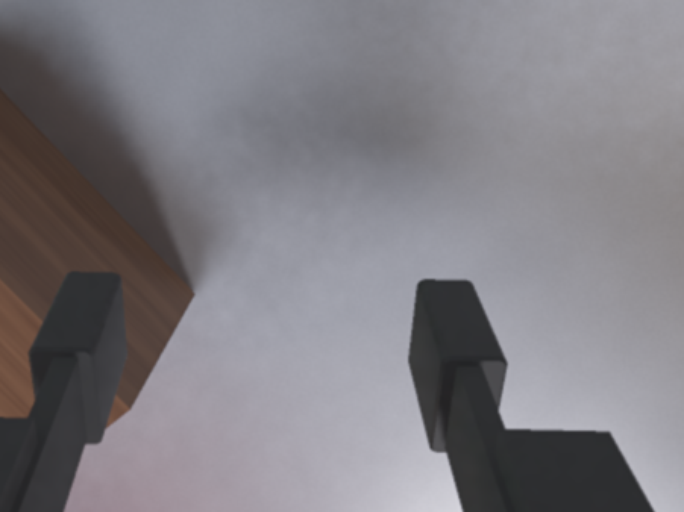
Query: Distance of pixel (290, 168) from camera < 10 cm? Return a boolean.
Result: false
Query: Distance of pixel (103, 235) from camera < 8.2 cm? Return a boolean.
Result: false
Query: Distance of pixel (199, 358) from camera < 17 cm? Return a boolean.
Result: false
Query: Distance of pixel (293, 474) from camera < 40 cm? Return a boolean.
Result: true
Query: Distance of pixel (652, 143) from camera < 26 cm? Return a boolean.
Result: true
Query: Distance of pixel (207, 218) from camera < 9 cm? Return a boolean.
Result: false
